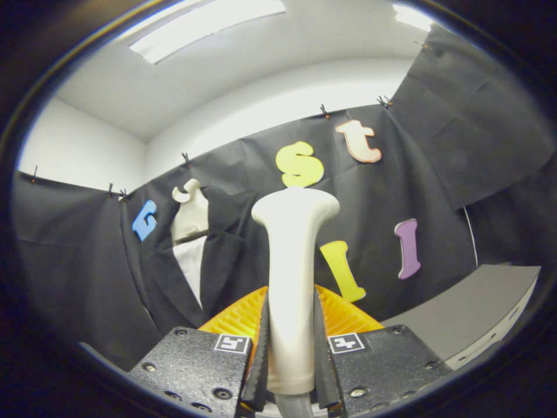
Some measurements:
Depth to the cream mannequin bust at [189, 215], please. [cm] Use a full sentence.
The camera sees the cream mannequin bust at [189, 215] at a depth of 36 centimeters.
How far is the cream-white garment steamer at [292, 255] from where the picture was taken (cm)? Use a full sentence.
Looking through the camera, the cream-white garment steamer at [292, 255] is about 13 centimeters away.
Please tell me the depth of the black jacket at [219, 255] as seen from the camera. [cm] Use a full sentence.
Along the camera's viewing axis, the black jacket at [219, 255] is 29 centimeters out.
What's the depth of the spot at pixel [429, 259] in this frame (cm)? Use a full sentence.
Seen from the camera, the spot at pixel [429, 259] lies at a depth of 60 centimeters.
